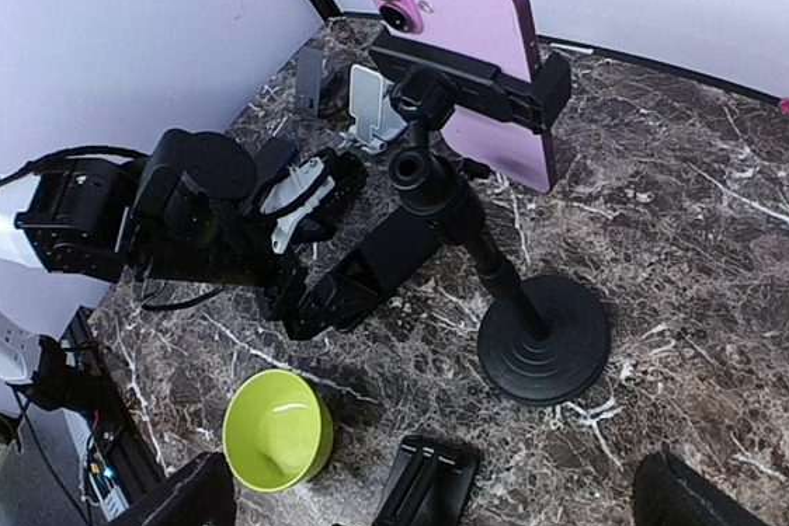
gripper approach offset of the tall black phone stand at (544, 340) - 0.239 meters.
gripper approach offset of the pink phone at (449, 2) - 0.111 meters.
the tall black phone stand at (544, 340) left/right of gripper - Right.
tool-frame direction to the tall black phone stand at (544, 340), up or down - Down.
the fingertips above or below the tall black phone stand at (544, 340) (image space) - Below.
